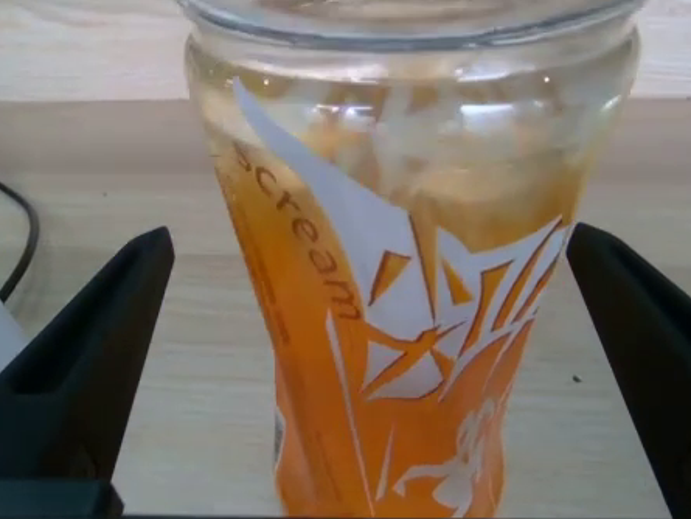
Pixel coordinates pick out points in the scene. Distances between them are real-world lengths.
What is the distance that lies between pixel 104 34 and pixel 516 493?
0.45 m

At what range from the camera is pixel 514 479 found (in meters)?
0.18

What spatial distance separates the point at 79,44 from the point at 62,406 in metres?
0.45

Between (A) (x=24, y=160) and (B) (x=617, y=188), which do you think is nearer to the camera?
(B) (x=617, y=188)

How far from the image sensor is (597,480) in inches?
6.98

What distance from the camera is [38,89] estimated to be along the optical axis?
458 millimetres

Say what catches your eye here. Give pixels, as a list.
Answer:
- bottle (409, 294)

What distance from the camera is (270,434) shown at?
19.1 cm

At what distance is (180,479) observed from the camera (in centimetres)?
17.9

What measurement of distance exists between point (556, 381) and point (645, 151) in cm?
21.2

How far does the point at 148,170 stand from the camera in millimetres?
352

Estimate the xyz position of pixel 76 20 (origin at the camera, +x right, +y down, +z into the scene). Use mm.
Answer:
(-224, -199, 412)

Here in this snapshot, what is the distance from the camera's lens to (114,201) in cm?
32.2

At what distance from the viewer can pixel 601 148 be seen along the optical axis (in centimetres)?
34.2

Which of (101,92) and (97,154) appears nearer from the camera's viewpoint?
(97,154)

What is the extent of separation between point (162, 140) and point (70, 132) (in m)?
0.09

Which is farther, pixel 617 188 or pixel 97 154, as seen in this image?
pixel 97 154

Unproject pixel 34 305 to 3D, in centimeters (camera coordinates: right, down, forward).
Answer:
(-15.8, 2.3, 25.0)
